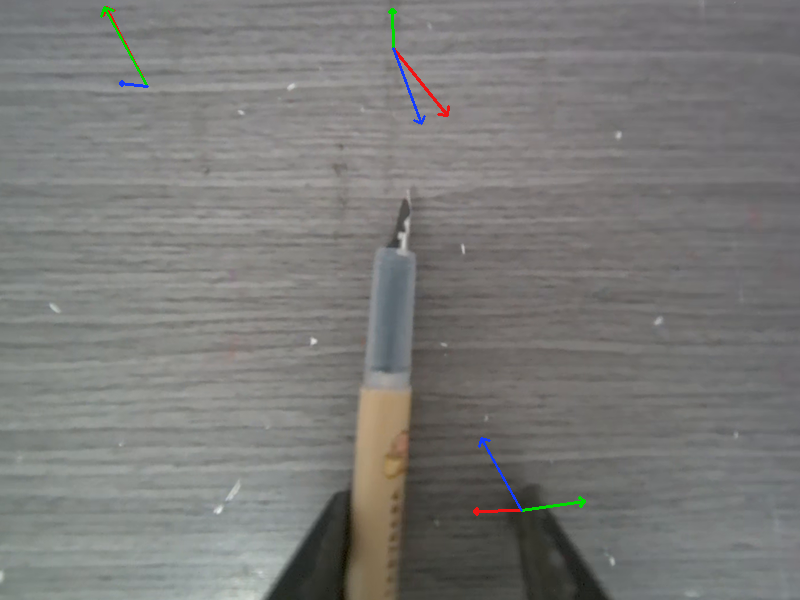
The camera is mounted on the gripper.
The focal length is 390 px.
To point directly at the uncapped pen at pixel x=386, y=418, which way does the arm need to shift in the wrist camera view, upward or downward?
up
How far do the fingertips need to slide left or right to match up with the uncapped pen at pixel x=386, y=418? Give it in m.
0.010 m left
